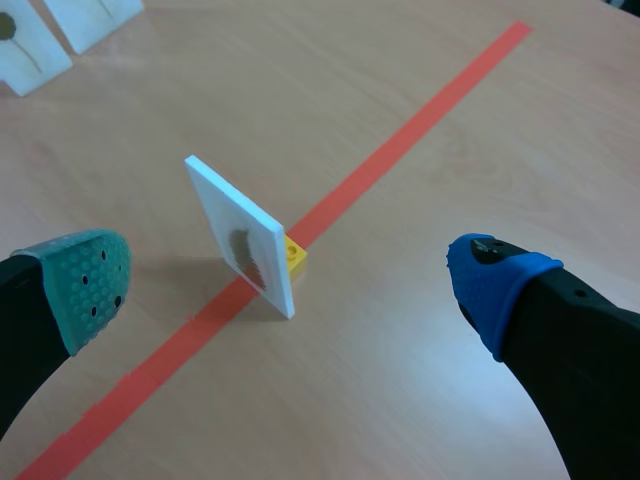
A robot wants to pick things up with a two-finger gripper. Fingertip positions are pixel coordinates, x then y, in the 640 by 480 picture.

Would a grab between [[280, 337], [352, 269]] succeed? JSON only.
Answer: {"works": false, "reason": "misses"}

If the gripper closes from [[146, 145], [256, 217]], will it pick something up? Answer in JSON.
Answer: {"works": false, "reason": "finger_hits_object"}

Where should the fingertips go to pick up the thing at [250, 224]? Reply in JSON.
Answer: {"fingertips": [[204, 253], [276, 197]]}

